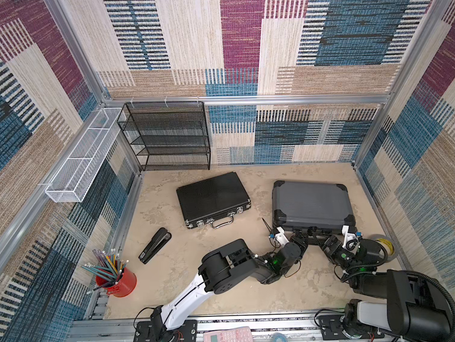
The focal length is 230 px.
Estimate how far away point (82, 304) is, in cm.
82.2
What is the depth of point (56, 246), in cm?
71.2
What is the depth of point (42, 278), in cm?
66.0
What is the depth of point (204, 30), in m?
0.77
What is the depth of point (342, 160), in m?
1.27
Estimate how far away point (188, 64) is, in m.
0.85
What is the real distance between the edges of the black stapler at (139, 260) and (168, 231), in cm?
14.7
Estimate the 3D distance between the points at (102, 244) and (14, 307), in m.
0.37
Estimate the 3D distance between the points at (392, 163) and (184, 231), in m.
0.94
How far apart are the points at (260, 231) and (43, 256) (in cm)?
73.4
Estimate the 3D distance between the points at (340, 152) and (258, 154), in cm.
43.7
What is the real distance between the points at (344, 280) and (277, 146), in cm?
71.1
